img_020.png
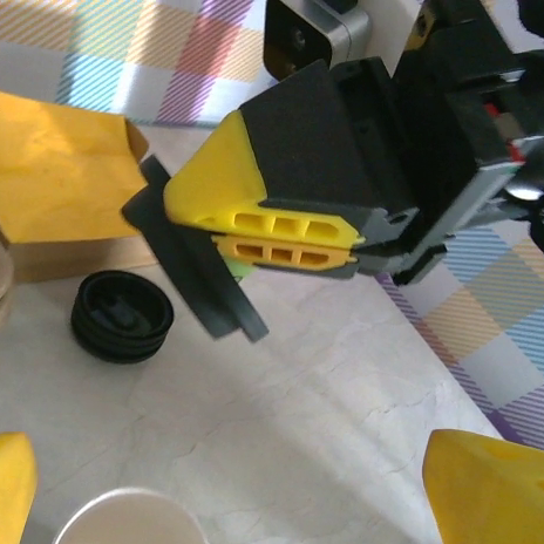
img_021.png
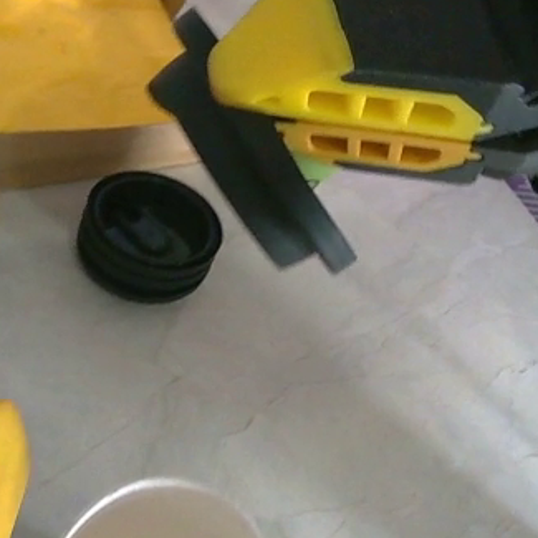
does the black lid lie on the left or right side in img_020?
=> left
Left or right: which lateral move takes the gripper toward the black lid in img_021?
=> left
